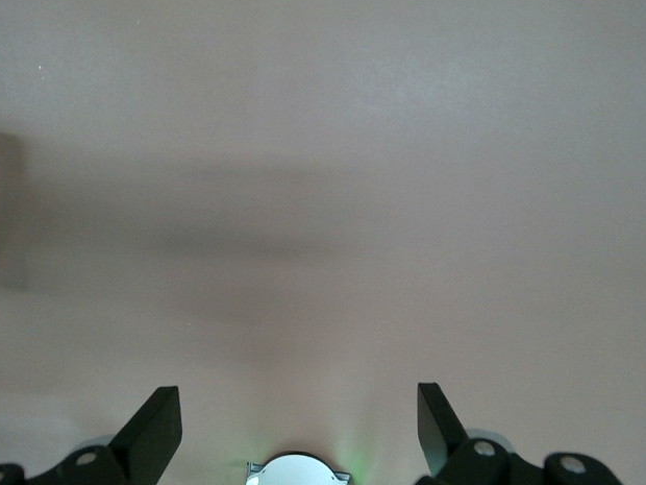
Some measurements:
Input: Is the point at column 433, row 411 farther from the camera than the point at column 88, row 282, or is it the other way around?
Output: In terms of distance to the camera, between the point at column 433, row 411 and the point at column 88, row 282 the larger belongs to the point at column 88, row 282.
Input: Of the point at column 548, row 218 and the point at column 323, row 422, which is a longer way from the camera?
Output: In this photo, of the point at column 548, row 218 and the point at column 323, row 422, the more distant one is the point at column 323, row 422.
Input: If you stretched a string from the point at column 414, row 439 straight to the point at column 548, row 218, how long would it be? Answer in cm.
Output: Taking depth into account, the point at column 414, row 439 and the point at column 548, row 218 are 43.2 cm apart.
Input: Estimate, in the real 3D scene, the distance from the point at column 582, row 25 to the point at column 88, row 282. Answer in cm.
Output: The distance of the point at column 582, row 25 from the point at column 88, row 282 is about 79.8 cm.
